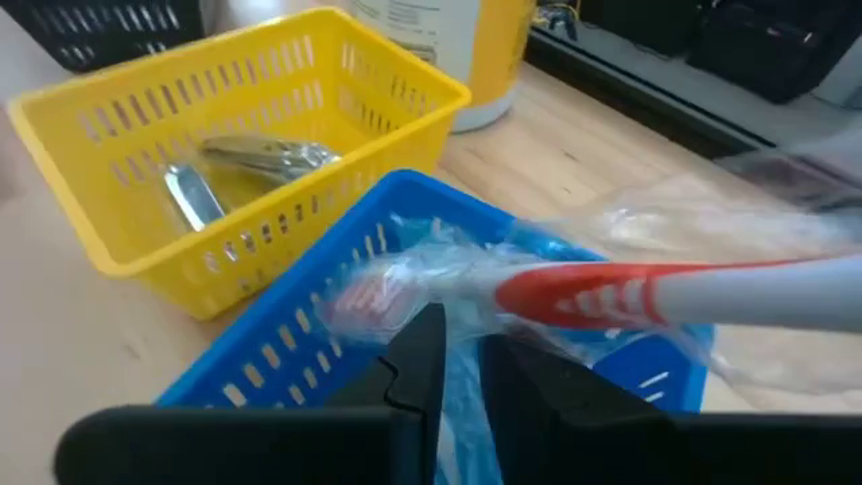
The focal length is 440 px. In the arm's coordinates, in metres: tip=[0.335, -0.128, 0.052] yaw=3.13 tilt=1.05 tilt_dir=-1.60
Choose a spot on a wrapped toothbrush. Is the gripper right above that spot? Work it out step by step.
Wrapped toothbrush: at (633, 291)
Going straight down, the gripper lands at: (469, 319)
Offset right in the picture ≈ 0.021 m
Offset up in the picture ≈ -0.017 m (as if seen from straight overhead; perspective puts the point's pixel above the landing spot)
Picture right, in the arm's axes = (cos(yaw), sin(yaw)) = (cos(3.13), sin(3.13)) = (-1.000, 0.012)
Picture up, in the arm's axes = (-sin(yaw), cos(yaw)) = (-0.012, -1.000)
Move = offset right × picture right + offset up × picture up = 0.021 × (-1.000, 0.012) + (-0.017) × (-0.012, -1.000) = (-0.021, 0.017) m
Target = tip + move = (0.335, -0.128) + (-0.021, 0.017) = (0.314, -0.111) m
Distance to move = √((-0.021)² + 0.017²) = 0.027 m
Lined up (within 0.02 m)? 0.027 ≥ 0.02, so no
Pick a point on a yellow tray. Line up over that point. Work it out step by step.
Yellow tray: at (121, 128)
Going straight down, the gripper lands at: (469, 319)
Offset right in the picture ≈ -0.149 m
Offset up in the picture ≈ 0.110 m
Picture right, in the arm's axes = (cos(yaw), sin(yaw)) = (cos(3.13), sin(3.13)) = (-1.000, 0.012)
Picture up, in the arm's axes = (-sin(yaw), cos(yaw)) = (-0.012, -1.000)
Move = offset right × picture right + offset up × picture up = -0.149 × (-1.000, 0.012) + 0.110 × (-0.012, -1.000) = (0.148, -0.112) m
Target = tip + move = (0.335, -0.128) + (0.148, -0.112) = (0.483, -0.240) m
Distance to move = √(0.148² + (-0.112)²) = 0.186 m
Lined up to begin with (within 0.02 m)? 0.186 ≥ 0.02, so no
